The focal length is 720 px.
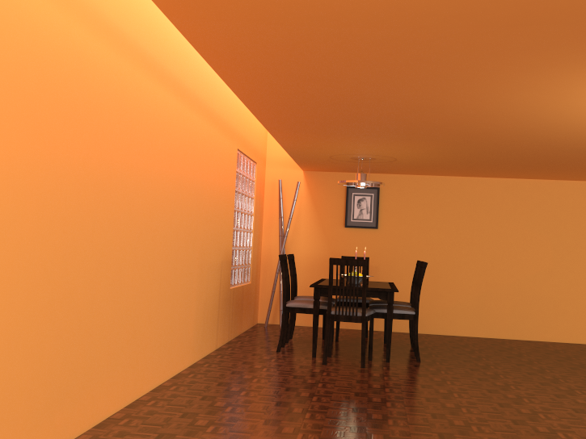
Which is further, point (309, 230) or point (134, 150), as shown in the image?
point (309, 230)

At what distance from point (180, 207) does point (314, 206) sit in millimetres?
3488

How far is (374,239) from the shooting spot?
7.84m

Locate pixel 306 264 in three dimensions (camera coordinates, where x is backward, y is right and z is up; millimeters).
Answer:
(-7909, 151, -494)

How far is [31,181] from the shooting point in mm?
2573

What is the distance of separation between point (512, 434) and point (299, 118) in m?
2.32

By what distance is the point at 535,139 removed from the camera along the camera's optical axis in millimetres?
5091

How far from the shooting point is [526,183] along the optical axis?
7.68 m

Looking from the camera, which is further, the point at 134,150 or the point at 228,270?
the point at 228,270

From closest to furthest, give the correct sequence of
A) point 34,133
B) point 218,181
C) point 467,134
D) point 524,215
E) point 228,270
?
point 34,133
point 467,134
point 218,181
point 228,270
point 524,215

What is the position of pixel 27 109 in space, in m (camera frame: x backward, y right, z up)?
(-2.53, -0.94, 0.39)

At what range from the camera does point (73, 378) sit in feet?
9.91

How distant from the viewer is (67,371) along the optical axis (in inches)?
117

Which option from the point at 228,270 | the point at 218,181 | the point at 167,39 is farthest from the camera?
the point at 228,270

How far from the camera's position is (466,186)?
7753mm

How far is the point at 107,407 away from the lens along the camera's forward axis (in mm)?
3446

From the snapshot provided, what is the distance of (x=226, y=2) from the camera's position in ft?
8.21

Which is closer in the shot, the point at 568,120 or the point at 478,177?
the point at 568,120

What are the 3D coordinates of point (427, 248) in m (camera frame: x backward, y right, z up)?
(-7.77, 1.45, -0.32)

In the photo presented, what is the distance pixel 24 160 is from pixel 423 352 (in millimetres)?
4534

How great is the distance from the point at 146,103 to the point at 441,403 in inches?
94.2

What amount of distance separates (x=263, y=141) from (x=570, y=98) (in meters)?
4.41

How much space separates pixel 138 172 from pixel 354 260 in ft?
6.85
